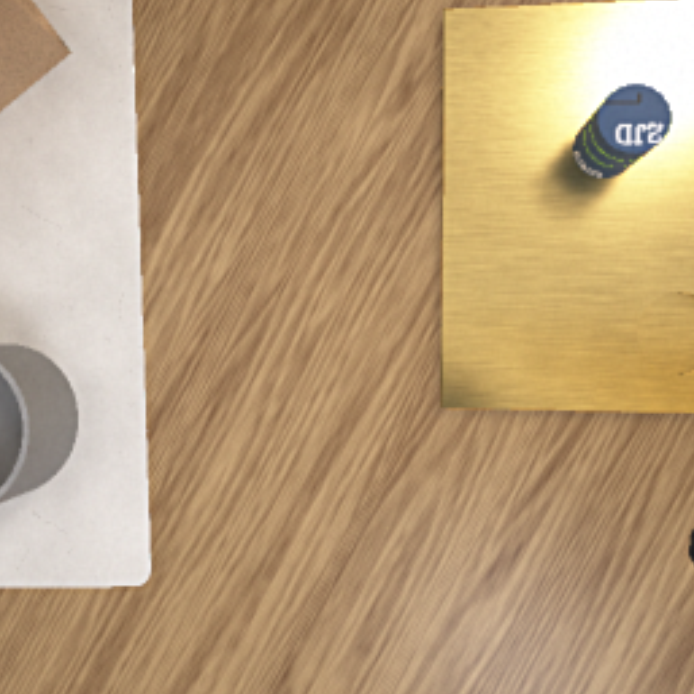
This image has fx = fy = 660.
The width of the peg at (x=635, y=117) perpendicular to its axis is 2.9 cm.
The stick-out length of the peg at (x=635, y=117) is 4.1 cm.
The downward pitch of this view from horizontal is 85°.
